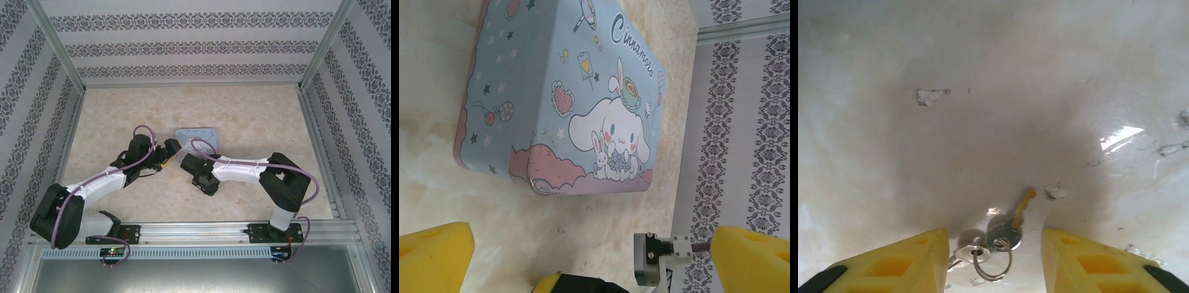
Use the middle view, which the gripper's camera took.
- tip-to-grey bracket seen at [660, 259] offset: right by 6 centimetres, down by 11 centimetres and forward by 8 centimetres
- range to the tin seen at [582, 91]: 14 centimetres
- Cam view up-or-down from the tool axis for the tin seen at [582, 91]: up
